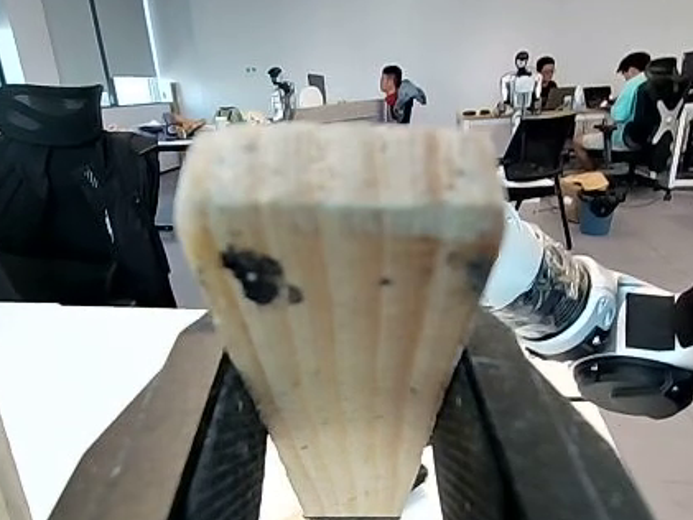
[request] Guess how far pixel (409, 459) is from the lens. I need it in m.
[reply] Approximately 0.092 m.
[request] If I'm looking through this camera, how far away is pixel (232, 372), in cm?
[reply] Estimated at 6.8 cm.
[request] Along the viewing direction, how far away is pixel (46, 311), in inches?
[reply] Roughly 30.4 in.
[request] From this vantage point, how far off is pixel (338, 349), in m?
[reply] Roughly 0.063 m.
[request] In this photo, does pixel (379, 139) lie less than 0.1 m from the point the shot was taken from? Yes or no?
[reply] yes
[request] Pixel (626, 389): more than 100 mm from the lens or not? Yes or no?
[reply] yes
